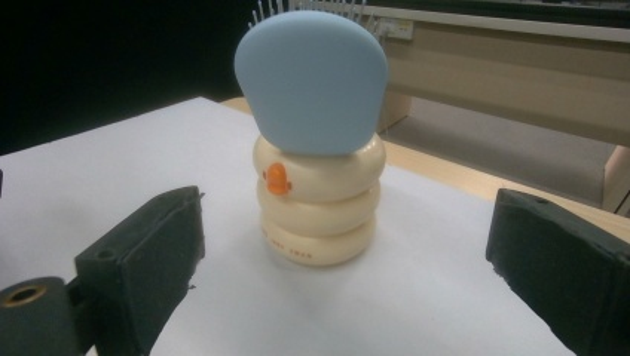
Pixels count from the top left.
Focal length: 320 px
- the surface at (581, 252) depth from viewpoint: 6.6 cm
- depth at the surface at (375, 261): 26.8 cm
- true distance the surface at (375, 261) to the surface at (277, 289): 8.4 cm
- the surface at (452, 18)-the surface at (277, 289) closer to camera: The surface at (277, 289)
- the surface at (621, 200) depth value: 128.5 cm
